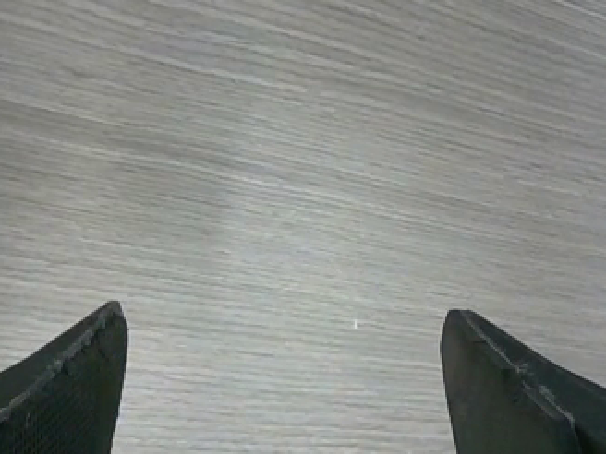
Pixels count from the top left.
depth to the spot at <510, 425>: 0.10 meters
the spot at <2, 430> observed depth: 0.09 meters
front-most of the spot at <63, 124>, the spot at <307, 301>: The spot at <63, 124>
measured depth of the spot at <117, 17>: 0.25 meters
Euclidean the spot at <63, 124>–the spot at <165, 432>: 0.12 meters
